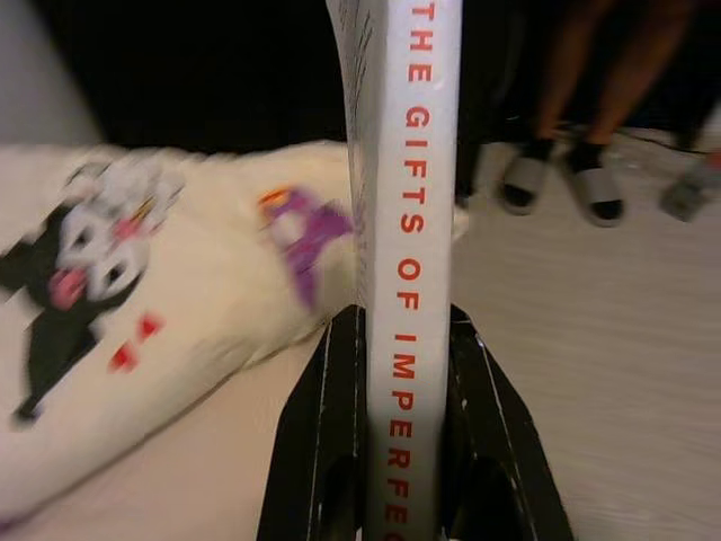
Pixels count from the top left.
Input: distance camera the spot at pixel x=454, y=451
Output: approximately 66mm
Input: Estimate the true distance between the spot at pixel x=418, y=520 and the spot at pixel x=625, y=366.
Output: approximately 979mm
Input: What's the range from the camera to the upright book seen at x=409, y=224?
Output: approximately 69mm
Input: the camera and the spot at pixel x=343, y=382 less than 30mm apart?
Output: no
